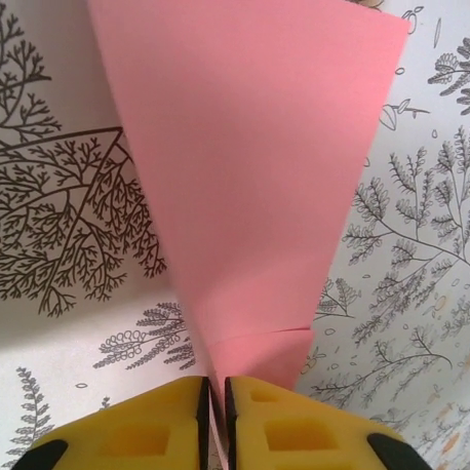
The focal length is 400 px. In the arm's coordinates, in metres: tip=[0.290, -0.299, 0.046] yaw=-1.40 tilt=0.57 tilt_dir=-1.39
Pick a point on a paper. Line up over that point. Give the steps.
Paper: at (258, 154)
Going straight down, the gripper lands at: (159, 326)
Error right in the picture: about 0.031 m
Error up in the picture: about 0.046 m
Picture right, in the arm's axes = (cos(yaw), sin(yaw)) = (cos(-1.40), sin(-1.40)) = (0.170, -0.985)
Picture up, in the arm's axes = (-sin(yaw), cos(yaw)) = (0.985, 0.170)
Move = error right * picture right + error up * picture up = 0.031 * (0.170, -0.985) + 0.046 * (0.985, 0.170) = (0.051, -0.023) m
Goal = tip + move = (0.290, -0.299) + (0.051, -0.023) = (0.341, -0.322) m
Length of the move = sqrt(0.051^2 + (-0.023)^2) = 0.056 m
Lined up before the move (within 0.02 m)? 0.056 >= 0.02, so no
